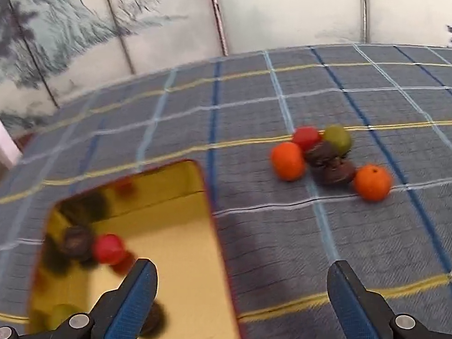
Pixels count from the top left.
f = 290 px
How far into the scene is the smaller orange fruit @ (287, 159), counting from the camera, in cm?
28.2 cm

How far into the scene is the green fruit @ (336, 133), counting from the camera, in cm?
29.9 cm

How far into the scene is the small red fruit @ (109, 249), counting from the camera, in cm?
24.6 cm

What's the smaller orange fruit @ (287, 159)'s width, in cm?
3.2 cm

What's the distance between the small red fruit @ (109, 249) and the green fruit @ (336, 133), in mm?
264 mm

